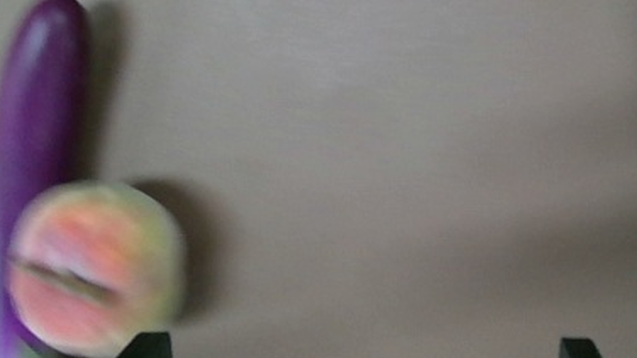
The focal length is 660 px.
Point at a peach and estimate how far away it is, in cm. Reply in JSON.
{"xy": [95, 270], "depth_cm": 30.3}
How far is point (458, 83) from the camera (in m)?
0.322
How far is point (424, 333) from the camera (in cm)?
33.6
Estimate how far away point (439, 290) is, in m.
0.333
